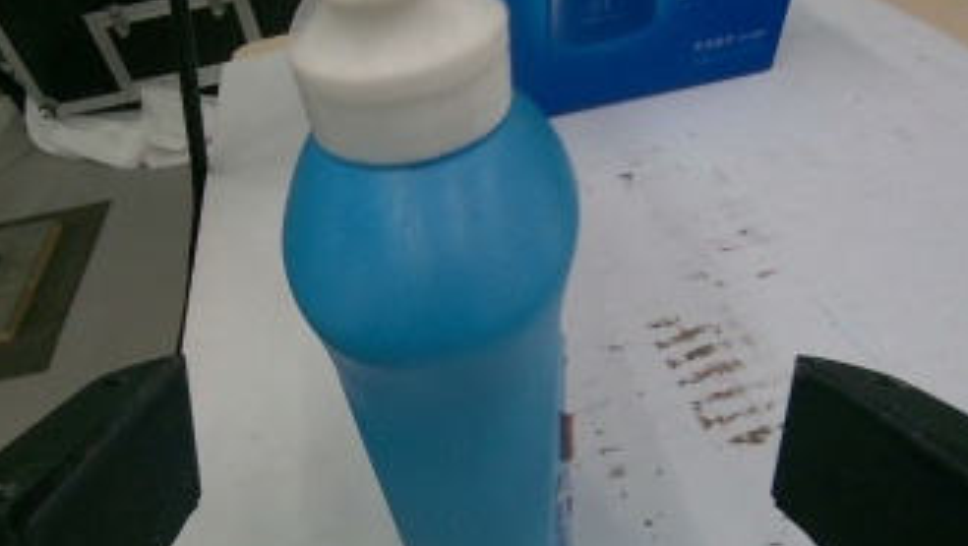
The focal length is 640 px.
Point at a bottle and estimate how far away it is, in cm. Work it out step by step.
Position in the image: (453, 346)
Opposite edges: (311, 326), (559, 326)
Size in the image = 559 - 311 = 248 px
Physical size ≈ 4.0 cm
Distance from the camera = focal length * physical size / size in the image = 640 * 4.0 / 248 = 10.3 cm
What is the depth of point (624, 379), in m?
0.274
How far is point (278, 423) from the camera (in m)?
0.287
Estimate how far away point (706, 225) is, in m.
0.331
